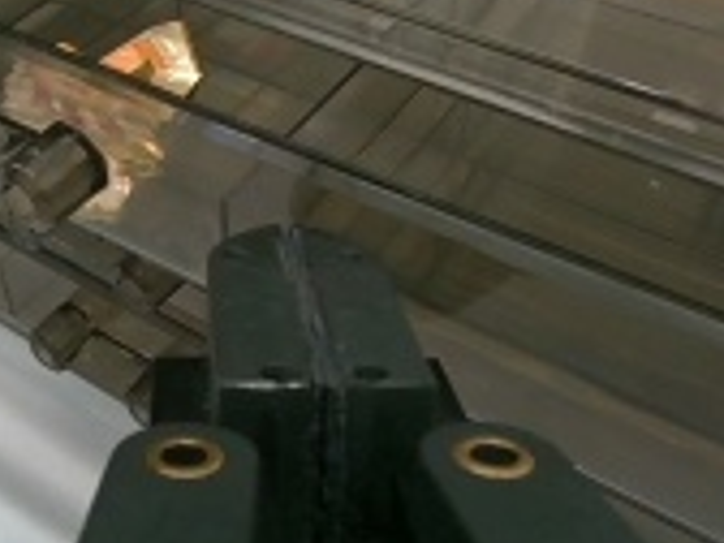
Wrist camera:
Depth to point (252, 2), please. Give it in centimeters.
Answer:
Approximately 9.1 centimeters.
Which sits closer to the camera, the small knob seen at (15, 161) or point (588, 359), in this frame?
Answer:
Point (588, 359).
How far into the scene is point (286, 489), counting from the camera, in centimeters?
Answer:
Approximately 7.7 centimeters.
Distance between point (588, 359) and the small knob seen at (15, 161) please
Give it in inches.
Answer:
Approximately 2.8 inches.
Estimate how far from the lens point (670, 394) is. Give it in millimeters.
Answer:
Approximately 88 millimeters.
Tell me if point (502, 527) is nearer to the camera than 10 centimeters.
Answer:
Yes.
